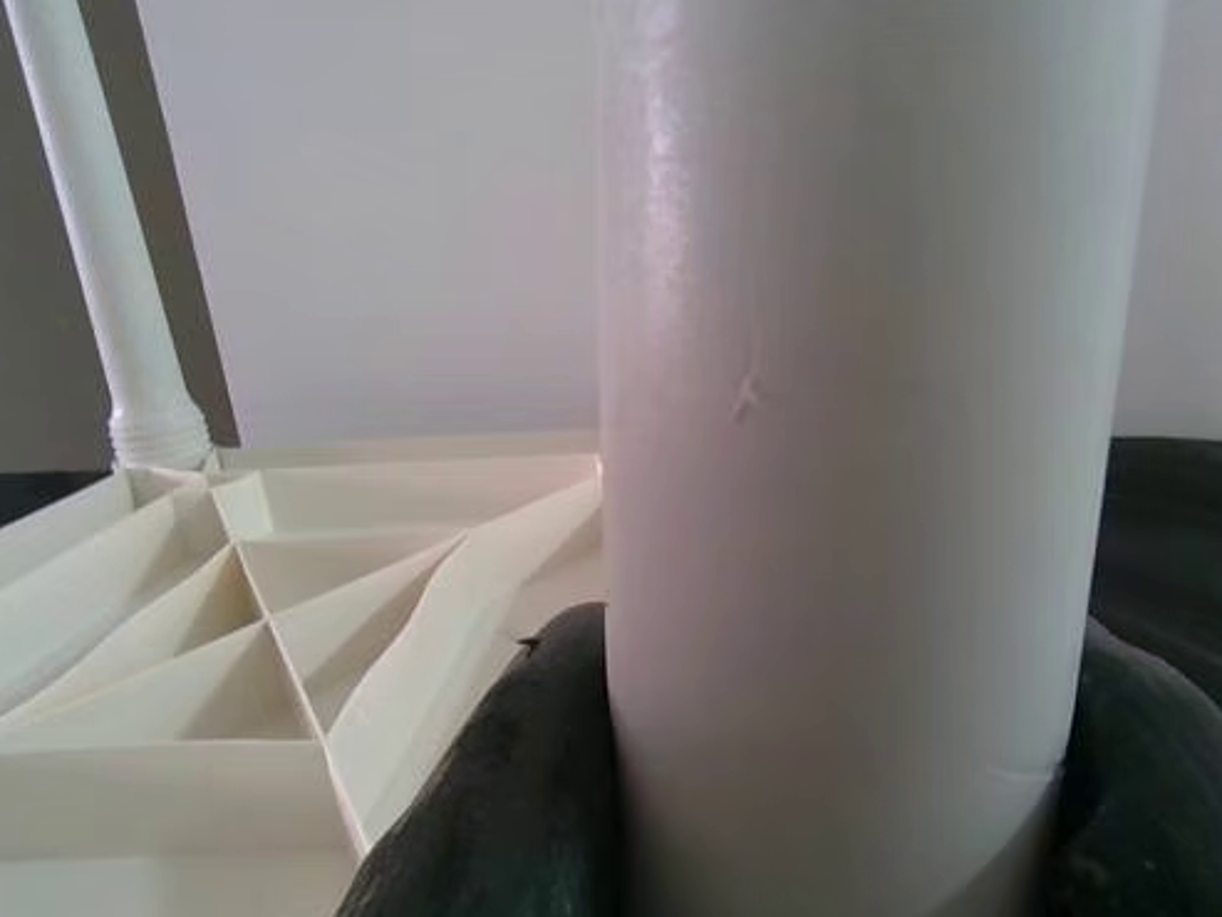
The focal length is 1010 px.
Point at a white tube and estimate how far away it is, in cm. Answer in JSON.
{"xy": [873, 172], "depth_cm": 5.6}
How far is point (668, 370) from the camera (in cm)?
6.2
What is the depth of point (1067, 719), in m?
0.07
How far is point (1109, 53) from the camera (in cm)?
5.7
